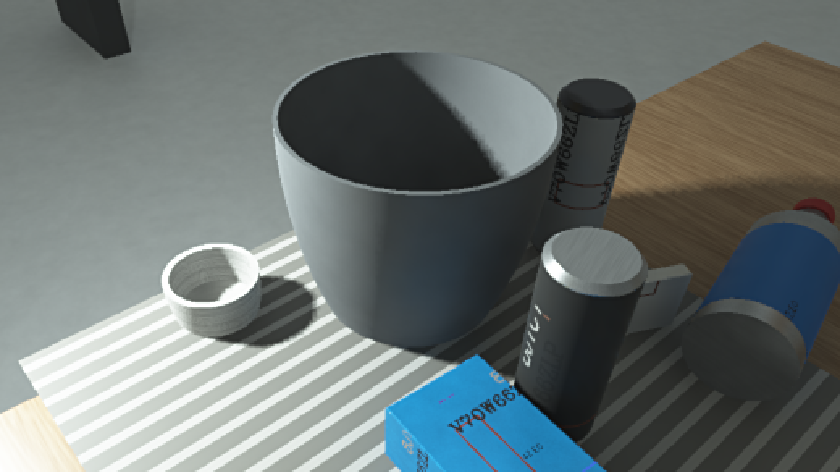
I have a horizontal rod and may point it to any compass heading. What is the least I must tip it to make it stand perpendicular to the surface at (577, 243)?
90°
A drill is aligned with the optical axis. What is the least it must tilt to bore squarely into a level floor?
52°
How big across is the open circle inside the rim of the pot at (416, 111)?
173 millimetres
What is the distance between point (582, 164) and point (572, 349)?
178 millimetres
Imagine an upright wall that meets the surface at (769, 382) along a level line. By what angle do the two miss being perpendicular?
90°
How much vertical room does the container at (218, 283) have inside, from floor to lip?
30 millimetres
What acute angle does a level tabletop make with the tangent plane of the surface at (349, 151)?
81°
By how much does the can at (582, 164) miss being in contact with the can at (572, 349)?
125 millimetres
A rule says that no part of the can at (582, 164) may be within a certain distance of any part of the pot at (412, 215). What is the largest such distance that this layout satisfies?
21 millimetres
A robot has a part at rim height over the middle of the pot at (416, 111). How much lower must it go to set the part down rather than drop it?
141 millimetres
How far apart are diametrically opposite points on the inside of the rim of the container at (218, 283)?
60 millimetres
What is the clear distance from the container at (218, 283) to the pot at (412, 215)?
34 millimetres
